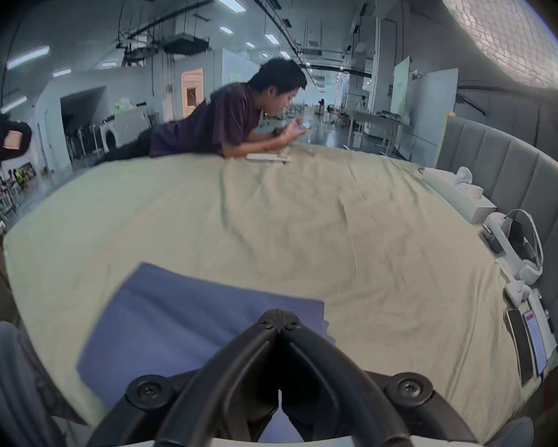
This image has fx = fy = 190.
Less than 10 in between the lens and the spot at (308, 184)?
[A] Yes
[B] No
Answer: [B]
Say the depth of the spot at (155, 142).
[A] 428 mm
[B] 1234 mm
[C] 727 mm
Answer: [C]
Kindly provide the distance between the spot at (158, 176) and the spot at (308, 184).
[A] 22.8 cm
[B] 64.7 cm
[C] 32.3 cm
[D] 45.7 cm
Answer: [D]
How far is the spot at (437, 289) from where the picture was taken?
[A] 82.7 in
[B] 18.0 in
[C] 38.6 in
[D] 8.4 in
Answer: [D]
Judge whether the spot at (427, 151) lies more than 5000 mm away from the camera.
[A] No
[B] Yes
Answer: [A]
